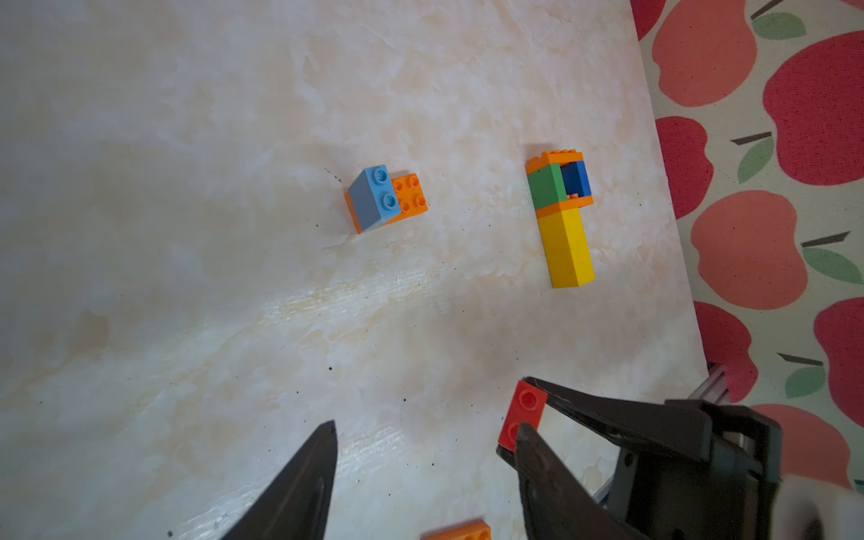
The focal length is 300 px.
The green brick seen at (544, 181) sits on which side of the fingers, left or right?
right

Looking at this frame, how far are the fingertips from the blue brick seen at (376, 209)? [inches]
around 5.3 inches

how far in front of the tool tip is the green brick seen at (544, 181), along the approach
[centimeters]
around 26.9 centimeters

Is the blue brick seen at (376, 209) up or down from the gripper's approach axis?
up

